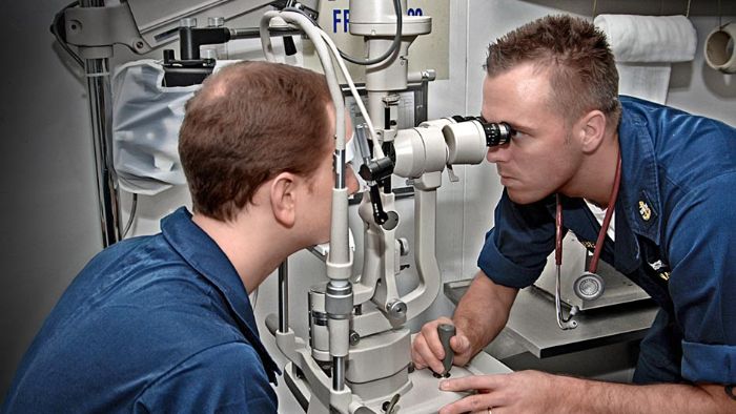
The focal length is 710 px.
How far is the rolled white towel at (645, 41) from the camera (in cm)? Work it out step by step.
Endpoints: (595, 26), (693, 26)
True span ≈ 28.5 cm
Span in the image = 693 - 595 = 98 px
Depth = focal length × true span / span in the image = 710 × 28.5 / 98 = 206.5 cm
